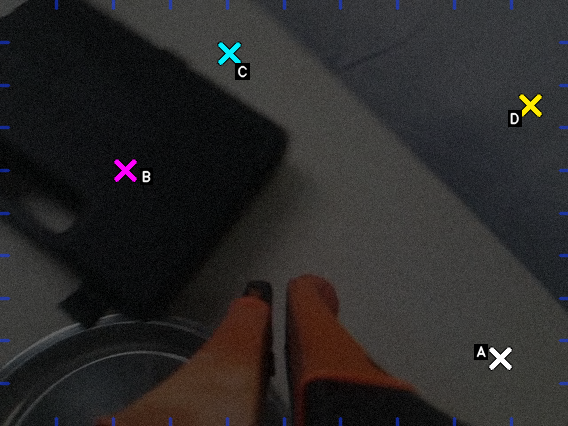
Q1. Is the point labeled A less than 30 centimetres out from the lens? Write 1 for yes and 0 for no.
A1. 0

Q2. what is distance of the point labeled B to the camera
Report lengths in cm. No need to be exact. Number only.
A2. 35

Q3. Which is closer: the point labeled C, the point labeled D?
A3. point labeled D

